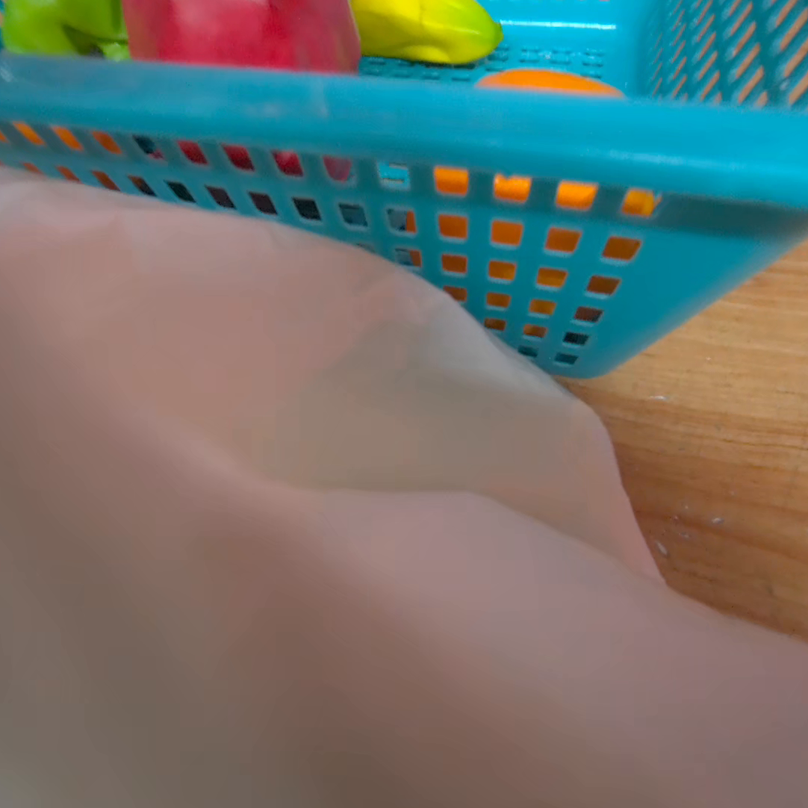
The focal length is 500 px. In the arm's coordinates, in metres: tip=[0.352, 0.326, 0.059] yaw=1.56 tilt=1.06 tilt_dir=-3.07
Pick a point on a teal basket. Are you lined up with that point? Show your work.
Teal basket: pixel (661, 173)
Spot straight below the gripper: (398, 676)
Offset right in the image ≈ 0.047 m
Offset up in the image ≈ 0.044 m
Image right, in the arm's axes = (cos(yaw), sin(yaw)) = (cos(1.56), sin(1.56)) = (0.011, 1.000)
Image up, in the arm's axes = (-sin(yaw), cos(yaw)) = (-1.000, 0.011)
Move = offset right × image right + offset up × image up = 0.047 × (0.011, 1.000) + 0.044 × (-1.000, 0.011) = (-0.043, 0.047) m
New position = tip + move = (0.352, 0.326) + (-0.043, 0.047) = (0.309, 0.373) m
Length of the move = √((-0.043)² + 0.047²) = 0.064 m
Lined up (within 0.02 m)? 0.064 ≥ 0.02, so no
